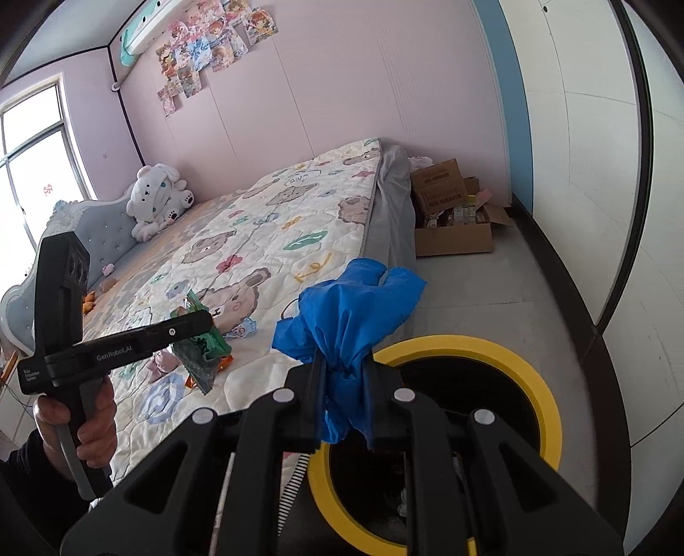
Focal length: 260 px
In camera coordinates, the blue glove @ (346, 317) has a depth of 0.11 m.
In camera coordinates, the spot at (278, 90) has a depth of 1.34 m.
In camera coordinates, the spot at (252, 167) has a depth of 1.75 m.
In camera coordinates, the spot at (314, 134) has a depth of 1.50 m.
